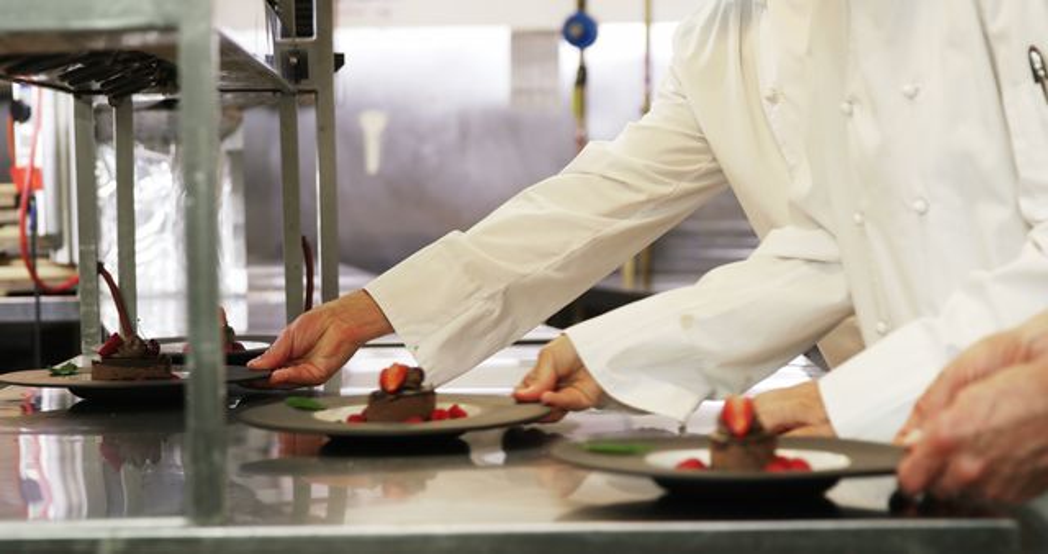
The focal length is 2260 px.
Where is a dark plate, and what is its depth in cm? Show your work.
Position in the image: (736, 482)
Edges: (552, 453), (893, 469)
Size in the image = sqrt((893 - 552)**2 + (469 - 453)**2) = 341 px
Actual size ~ 27.5 cm
Depth = focal length * actual size / size in the image = 2260 * 27.5 / 341 = 182.3 cm
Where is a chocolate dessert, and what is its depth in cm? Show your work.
Position in the image: (128, 348)
Edges: (99, 263), (140, 377)
Size in the image = sqrt((140 - 99)**2 + (377 - 263)**2) = 121 px
Actual size ~ 13.4 cm
Depth = focal length * actual size / size in the image = 2260 * 13.4 / 121 = 250.3 cm
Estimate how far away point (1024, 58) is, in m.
2.143
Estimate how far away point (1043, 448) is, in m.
1.805
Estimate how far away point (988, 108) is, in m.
2.172
